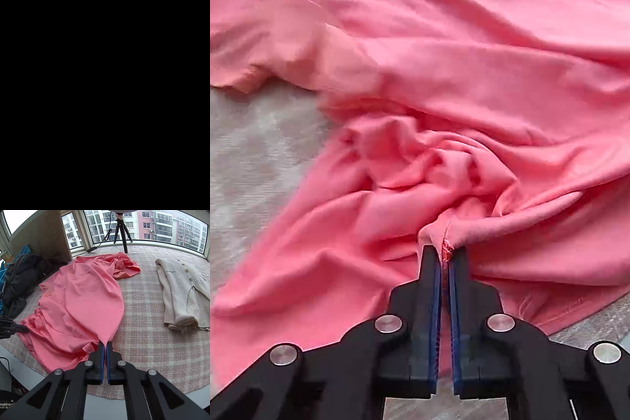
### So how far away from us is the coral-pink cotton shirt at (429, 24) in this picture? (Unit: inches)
Approximately 7.4 inches.

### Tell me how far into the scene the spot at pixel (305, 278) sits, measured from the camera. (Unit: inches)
Approximately 6.0 inches.

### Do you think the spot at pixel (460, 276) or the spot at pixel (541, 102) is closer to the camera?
The spot at pixel (460, 276).

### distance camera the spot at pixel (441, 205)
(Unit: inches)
Approximately 6.2 inches.

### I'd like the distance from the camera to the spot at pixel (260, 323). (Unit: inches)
Approximately 6.0 inches.

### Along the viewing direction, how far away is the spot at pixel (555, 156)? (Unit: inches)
Approximately 6.6 inches.

